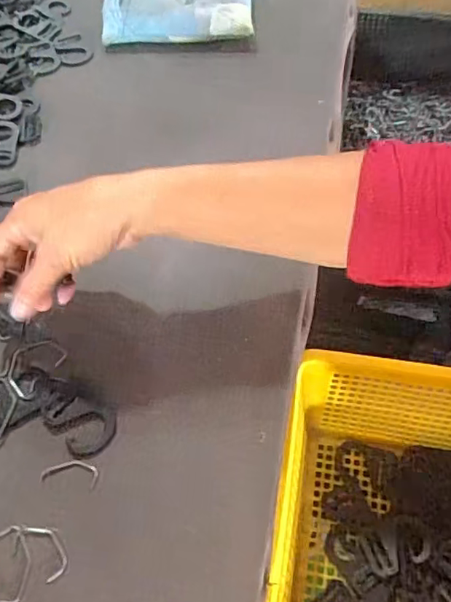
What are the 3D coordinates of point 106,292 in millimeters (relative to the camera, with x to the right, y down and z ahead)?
(-92, -8, 417)

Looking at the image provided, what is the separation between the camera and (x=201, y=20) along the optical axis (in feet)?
1.809

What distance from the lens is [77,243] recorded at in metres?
0.329

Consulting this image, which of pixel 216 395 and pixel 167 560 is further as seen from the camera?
pixel 216 395

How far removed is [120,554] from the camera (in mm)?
334

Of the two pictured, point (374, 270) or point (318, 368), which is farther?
point (318, 368)

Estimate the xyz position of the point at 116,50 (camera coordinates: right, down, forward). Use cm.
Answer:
(-12.1, -27.7, 57.5)

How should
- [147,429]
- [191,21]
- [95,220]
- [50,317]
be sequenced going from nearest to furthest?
[95,220]
[147,429]
[50,317]
[191,21]

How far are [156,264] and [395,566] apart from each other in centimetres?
28.7

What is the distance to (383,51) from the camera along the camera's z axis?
704 millimetres

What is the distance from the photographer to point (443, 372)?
40.5 centimetres

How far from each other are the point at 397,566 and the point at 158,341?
0.243m

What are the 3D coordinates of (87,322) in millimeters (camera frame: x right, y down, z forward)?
(-104, 15, 405)

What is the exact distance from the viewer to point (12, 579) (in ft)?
1.071

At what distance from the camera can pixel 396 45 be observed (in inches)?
27.56

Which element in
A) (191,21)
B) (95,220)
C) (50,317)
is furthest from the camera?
(191,21)

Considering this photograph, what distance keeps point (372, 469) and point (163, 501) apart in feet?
0.671

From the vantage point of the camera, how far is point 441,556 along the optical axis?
0.421 metres

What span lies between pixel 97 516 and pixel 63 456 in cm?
4.4

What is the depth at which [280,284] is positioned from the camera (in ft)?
1.378

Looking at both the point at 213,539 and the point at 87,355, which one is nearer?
the point at 213,539

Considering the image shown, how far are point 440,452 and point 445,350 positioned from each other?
379mm

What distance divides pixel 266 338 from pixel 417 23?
523mm
